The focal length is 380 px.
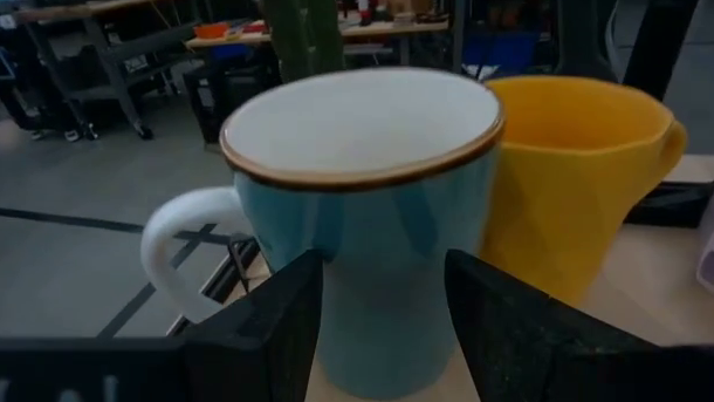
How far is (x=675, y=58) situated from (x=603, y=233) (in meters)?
1.539

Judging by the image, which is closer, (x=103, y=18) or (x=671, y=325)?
(x=671, y=325)

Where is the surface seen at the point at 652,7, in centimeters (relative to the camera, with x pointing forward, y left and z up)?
(121.5, -95.2, 62.2)

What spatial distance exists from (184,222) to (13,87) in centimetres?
421.0

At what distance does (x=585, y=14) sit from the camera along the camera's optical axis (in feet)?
1.351

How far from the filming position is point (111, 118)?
3308 mm

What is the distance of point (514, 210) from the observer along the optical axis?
0.156m

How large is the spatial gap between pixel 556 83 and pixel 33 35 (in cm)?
375.3

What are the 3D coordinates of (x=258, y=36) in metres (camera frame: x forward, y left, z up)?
(2.516, 0.658, 1.090)

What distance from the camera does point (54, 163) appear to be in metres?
2.852

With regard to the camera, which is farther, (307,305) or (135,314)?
(135,314)

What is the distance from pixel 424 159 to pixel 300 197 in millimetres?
34

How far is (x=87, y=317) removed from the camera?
60.54 inches

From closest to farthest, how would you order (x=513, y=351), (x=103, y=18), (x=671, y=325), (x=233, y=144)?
(x=513, y=351), (x=233, y=144), (x=671, y=325), (x=103, y=18)

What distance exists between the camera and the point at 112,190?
240.3 cm

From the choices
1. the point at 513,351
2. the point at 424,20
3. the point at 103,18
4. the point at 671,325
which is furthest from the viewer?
the point at 103,18

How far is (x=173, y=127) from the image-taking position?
3187 mm

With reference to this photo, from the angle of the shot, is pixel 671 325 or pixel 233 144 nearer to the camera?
pixel 233 144

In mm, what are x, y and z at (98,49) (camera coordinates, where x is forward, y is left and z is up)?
(2781, 1911, 1119)

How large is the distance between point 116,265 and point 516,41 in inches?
101.02

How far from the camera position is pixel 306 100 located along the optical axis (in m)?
0.147

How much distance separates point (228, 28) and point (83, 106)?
1515 mm

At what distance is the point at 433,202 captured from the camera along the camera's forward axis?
104 mm
